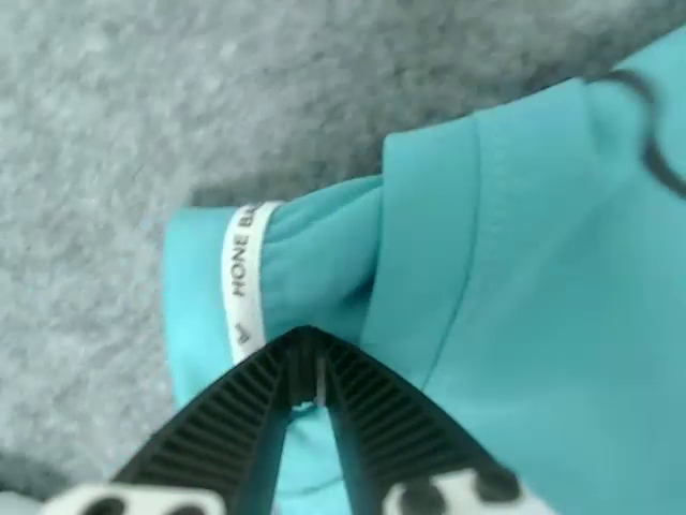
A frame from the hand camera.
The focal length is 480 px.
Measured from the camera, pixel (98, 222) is 0.136 metres away.
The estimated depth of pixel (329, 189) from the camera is 0.118 metres.
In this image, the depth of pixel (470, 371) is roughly 0.119 metres.
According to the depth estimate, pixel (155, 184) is 0.133 metres from the camera.
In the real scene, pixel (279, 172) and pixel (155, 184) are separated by 0.034 metres, point to point.
